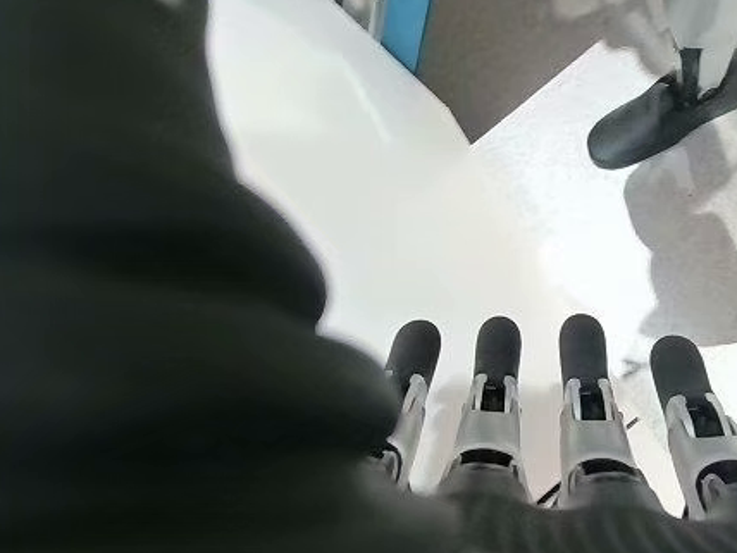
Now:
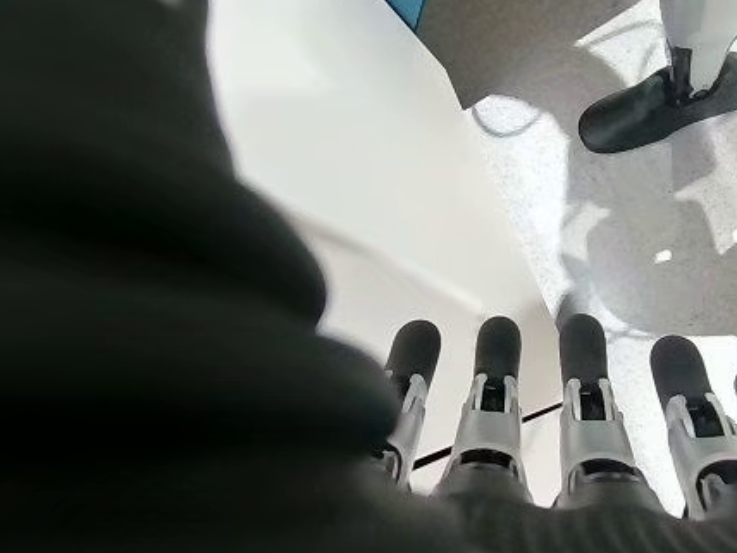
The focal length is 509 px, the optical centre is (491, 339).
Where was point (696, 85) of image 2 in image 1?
[705, 84]
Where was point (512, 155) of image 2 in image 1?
[523, 184]
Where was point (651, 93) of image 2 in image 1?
[659, 100]
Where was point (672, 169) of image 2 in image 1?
[690, 173]
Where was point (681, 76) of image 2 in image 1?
[689, 78]
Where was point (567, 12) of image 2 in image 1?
[560, 37]
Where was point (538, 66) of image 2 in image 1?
[538, 92]
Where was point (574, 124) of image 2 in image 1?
[582, 143]
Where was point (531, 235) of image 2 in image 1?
[554, 258]
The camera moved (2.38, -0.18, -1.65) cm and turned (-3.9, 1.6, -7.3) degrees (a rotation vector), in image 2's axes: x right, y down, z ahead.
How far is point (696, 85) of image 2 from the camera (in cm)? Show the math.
In image 1: (705, 84)
Lens distortion: small
Corrected for the turn = (705, 84) rotated by (3.9, -1.6, 7.3) degrees = (729, 72)
Shift in x = 729 − 696 = 33 px
Pixels from centre = 729 − 491 = 238 px
Depth = (focal length × move right − pixels from centre × move ahead) ÷ shift = (509 × 2.38 − 238 × (-1.65)) ÷ 33 = (1211.42 − (-392.7)) ÷ 33 = 1604.12 ÷ 33 = 48.6 cm
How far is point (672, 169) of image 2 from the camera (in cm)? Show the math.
In image 1: (690, 173)
Lens distortion: small
Corrected for the turn = (690, 173) rotated by (3.9, -1.6, 7.3) degrees = (700, 162)
Shift in x = 700 − 672 = 28 px
Pixels from centre = 700 − 491 = 209 px
Depth = (focal length × move right − pixels from centre × move ahead) ÷ shift = (509 × 2.38 − 209 × (-1.65)) ÷ 28 = (1211.42 − (-344.85)) ÷ 28 = 1556.27 ÷ 28 = 55.6 cm
